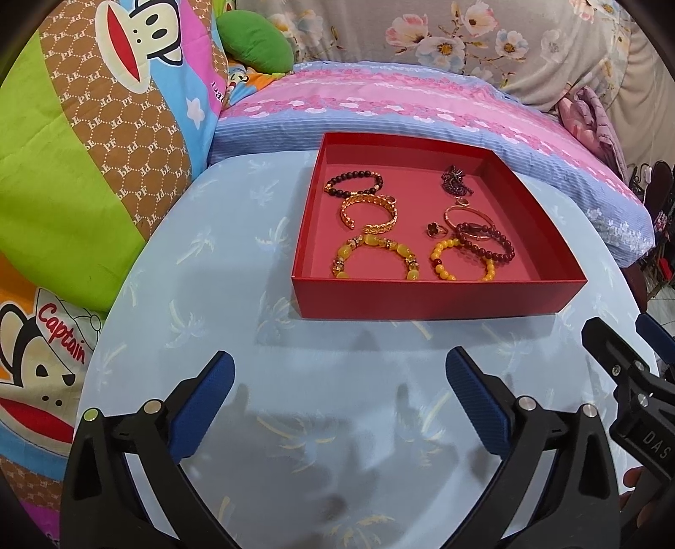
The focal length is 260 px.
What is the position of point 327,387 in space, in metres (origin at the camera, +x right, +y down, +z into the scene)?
(-0.007, 0.074, 0.158)

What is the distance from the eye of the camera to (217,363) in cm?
9.4

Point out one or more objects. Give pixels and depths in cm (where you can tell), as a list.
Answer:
- gold cuff [370,215]: 26.3 cm
- shallow red box [438,298]: 16.1 cm
- dark red bead bracelet [487,242]
- ring [437,228]
- thin bangle [470,218]

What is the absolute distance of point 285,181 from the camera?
310mm

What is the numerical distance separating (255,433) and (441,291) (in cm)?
15.0

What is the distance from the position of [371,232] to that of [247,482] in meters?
0.228

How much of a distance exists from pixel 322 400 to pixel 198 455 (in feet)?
0.317

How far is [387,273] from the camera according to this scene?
0.215 m

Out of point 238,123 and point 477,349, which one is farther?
point 238,123

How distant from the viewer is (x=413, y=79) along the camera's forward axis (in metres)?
0.690

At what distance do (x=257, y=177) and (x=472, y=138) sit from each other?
0.365m

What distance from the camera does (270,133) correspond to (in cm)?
39.1

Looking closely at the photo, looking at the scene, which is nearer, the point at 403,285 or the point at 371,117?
the point at 403,285

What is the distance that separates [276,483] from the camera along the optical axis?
0.383 feet

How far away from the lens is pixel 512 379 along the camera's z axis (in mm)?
152

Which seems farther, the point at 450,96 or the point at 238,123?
the point at 450,96

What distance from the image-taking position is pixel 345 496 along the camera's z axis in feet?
0.370

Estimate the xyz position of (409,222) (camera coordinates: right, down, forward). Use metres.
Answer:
(0.074, -0.053, 0.256)
